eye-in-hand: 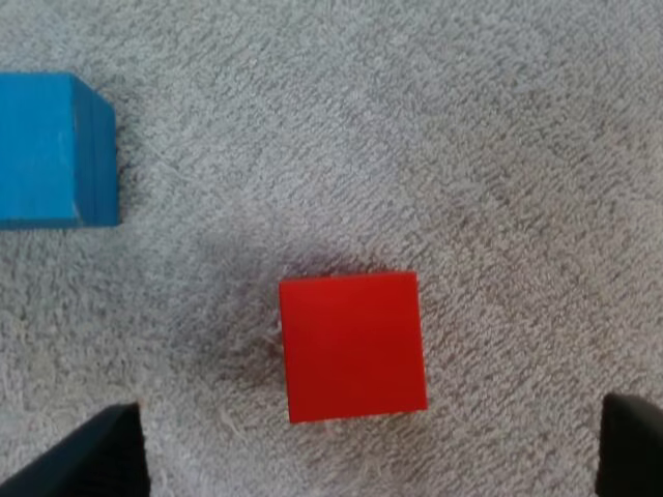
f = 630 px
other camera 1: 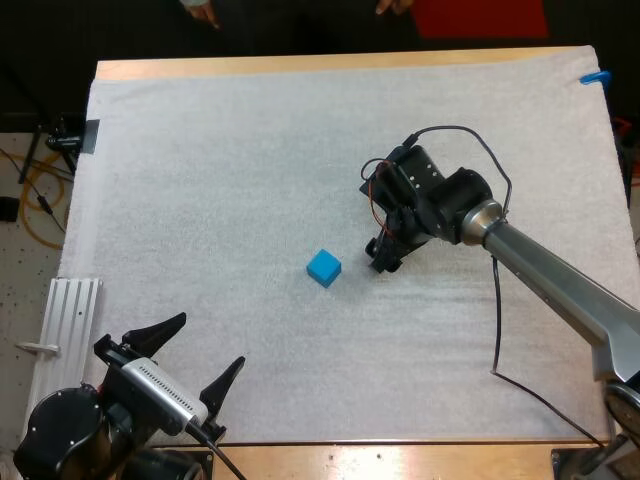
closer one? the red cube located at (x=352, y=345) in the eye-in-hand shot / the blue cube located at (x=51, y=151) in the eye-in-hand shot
The blue cube.
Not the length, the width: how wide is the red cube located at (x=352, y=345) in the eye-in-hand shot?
4.0 centimetres.
